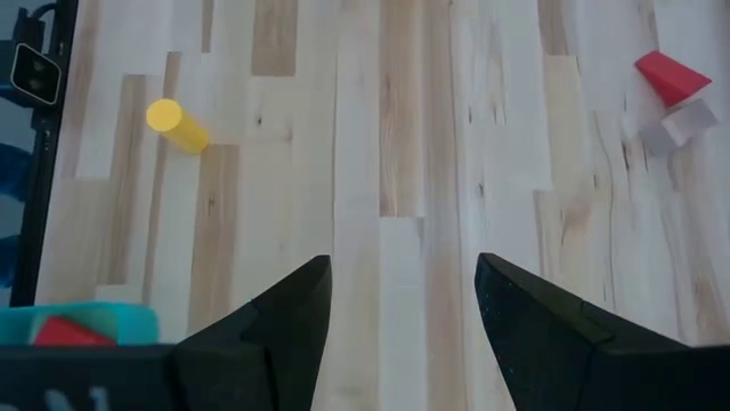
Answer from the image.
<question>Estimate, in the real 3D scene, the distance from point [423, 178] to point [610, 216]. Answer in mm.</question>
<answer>About 192 millimeters.</answer>
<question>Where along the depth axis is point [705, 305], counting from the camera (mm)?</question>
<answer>About 356 millimeters.</answer>
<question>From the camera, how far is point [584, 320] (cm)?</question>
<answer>About 6.5 centimeters.</answer>
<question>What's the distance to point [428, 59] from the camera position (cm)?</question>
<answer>About 39.2 centimeters.</answer>
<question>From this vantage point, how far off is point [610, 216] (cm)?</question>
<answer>About 36.8 centimeters.</answer>
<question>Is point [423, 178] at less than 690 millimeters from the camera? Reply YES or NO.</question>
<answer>YES.</answer>
